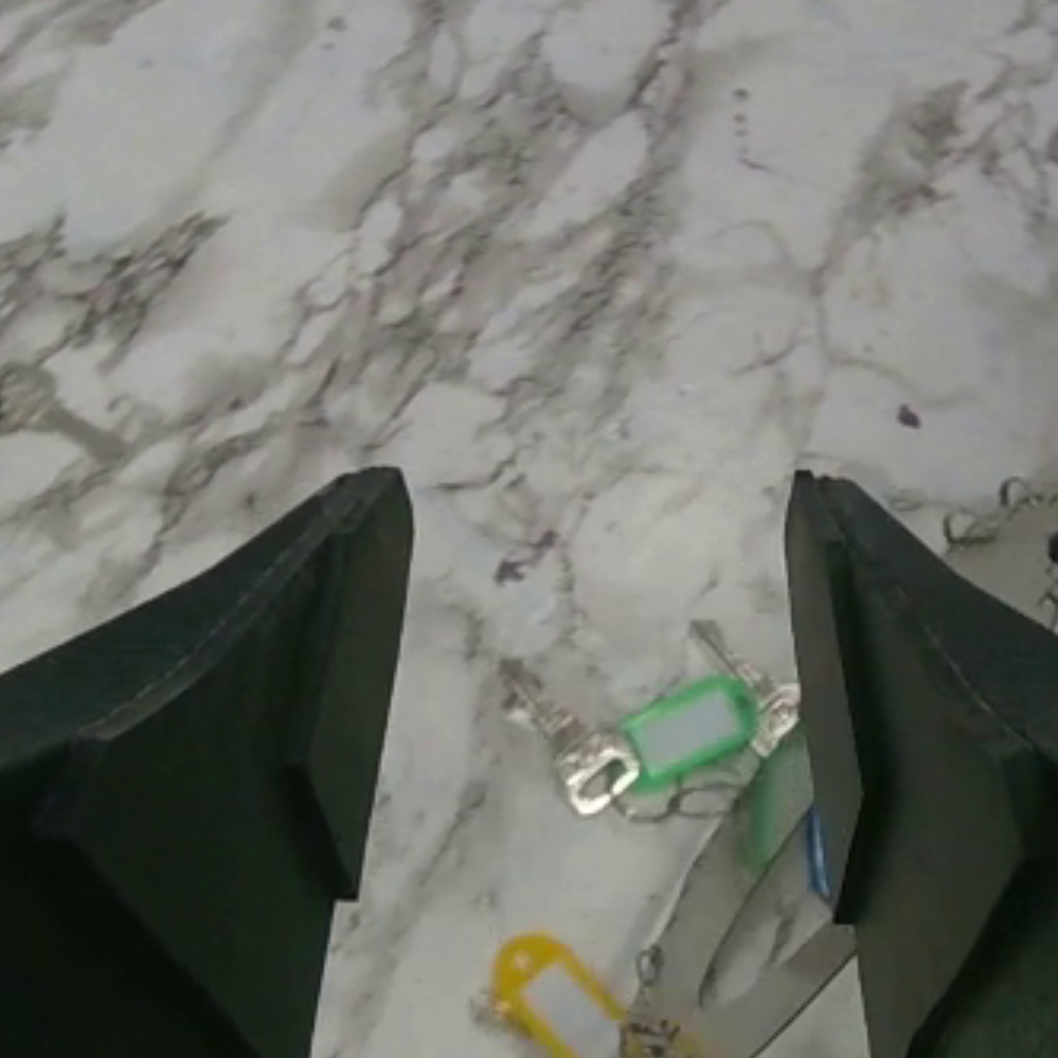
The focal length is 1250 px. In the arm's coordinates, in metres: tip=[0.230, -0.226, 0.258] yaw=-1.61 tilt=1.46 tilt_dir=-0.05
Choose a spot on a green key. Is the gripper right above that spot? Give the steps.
Green key: pixel (675, 735)
Spot straight below the gripper: (532, 885)
Offset right in the image ≈ 0.040 m
Offset up in the image ≈ 0.043 m
Image right, in the arm's axes = (cos(yaw), sin(yaw)) = (cos(-1.61), sin(-1.61)) = (-0.039, -0.999)
Image up, in the arm's axes = (-sin(yaw), cos(yaw)) = (0.999, -0.039)
Move = offset right * image right + offset up * image up = 0.040 * (-0.039, -0.999) + 0.043 * (0.999, -0.039) = (0.041, -0.042) m
New position = tip + move = (0.230, -0.226) + (0.041, -0.042) = (0.271, -0.268) m
Distance to move = sqrt(0.041^2 + (-0.042)^2) = 0.059 m
Lined up (within 0.02 m)? 0.059 >= 0.02, so no
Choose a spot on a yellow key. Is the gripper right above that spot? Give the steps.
Yellow key: pixel (541, 980)
Spot straight below the gripper: (532, 885)
Offset right in the image ≈ 0.004 m
Offset up in the image ≈ -0.024 m
Image right, in the arm's axes = (cos(yaw), sin(yaw)) = (cos(-1.61), sin(-1.61)) = (-0.039, -0.999)
Image up, in the arm's axes = (-sin(yaw), cos(yaw)) = (0.999, -0.039)
Move = offset right * image right + offset up * image up = 0.004 * (-0.039, -0.999) + (-0.024) * (0.999, -0.039) = (-0.024, -0.003) m
New position = tip + move = (0.230, -0.226) + (-0.024, -0.003) = (0.206, -0.229) m
Distance to move = sqrt((-0.024)^2 + (-0.003)^2) = 0.024 m
Lined up (within 0.02 m)? 0.024 >= 0.02, so no
